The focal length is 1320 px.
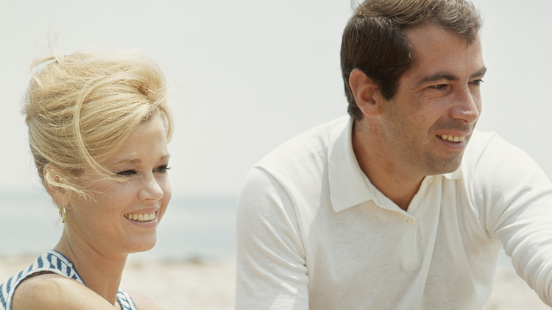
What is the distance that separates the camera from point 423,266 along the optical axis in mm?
5325

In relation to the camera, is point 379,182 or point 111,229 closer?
point 111,229

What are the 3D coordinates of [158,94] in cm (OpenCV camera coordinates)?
(-41, -21, 461)

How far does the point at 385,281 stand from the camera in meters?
5.34

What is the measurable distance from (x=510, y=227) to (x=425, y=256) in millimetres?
438

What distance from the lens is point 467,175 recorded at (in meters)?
5.44

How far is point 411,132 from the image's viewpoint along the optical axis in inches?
207

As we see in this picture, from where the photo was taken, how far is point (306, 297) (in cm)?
502

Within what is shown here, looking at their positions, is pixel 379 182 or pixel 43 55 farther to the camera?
pixel 379 182

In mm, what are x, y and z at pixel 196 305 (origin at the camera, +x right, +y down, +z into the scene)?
(-917, 1724, 15100)

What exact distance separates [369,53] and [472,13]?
0.54 meters

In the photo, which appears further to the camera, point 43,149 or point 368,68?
point 368,68

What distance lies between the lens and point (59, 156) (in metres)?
4.18

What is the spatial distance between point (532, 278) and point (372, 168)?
3.26ft

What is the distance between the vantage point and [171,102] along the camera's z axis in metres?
4.73

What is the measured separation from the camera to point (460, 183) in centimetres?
545

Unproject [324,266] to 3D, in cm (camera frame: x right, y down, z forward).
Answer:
(20, 44, 525)

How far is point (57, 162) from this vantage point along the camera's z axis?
4183mm

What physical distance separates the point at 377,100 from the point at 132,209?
1.63 metres

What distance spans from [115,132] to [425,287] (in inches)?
70.7

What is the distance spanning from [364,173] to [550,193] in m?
0.81
